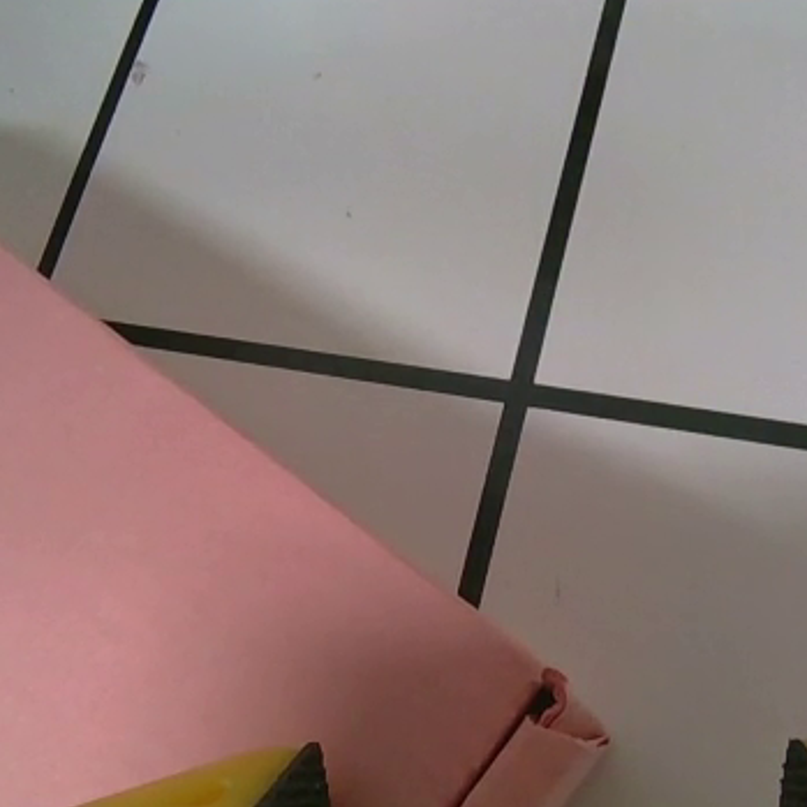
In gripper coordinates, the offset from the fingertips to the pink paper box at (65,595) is 5.8cm to the left, 0.8cm up and 2.2cm forward.
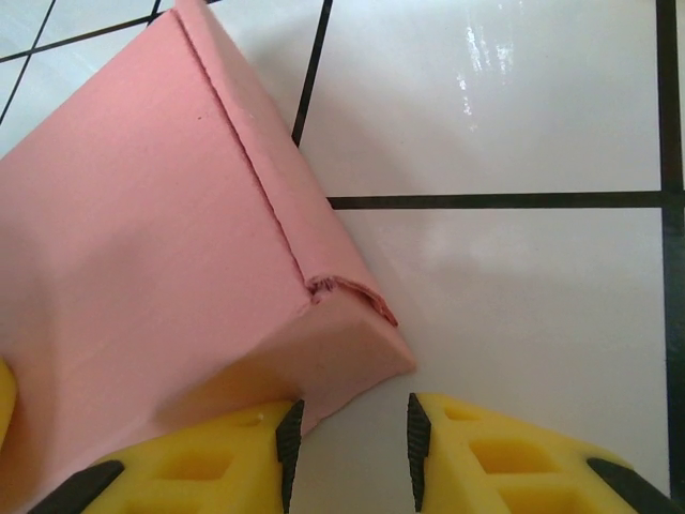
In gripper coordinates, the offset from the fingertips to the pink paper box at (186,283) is 3.3cm to the left, 3.1cm up and 0.4cm forward.
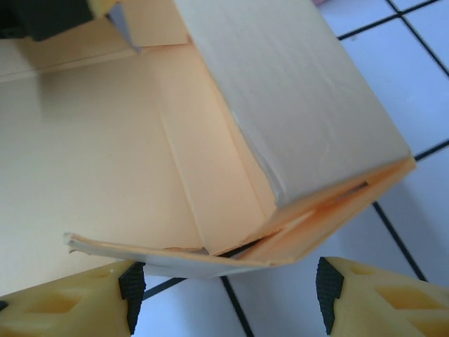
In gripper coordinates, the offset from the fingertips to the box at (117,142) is 7.0cm to the left, 1.1cm up and 9.5cm forward.
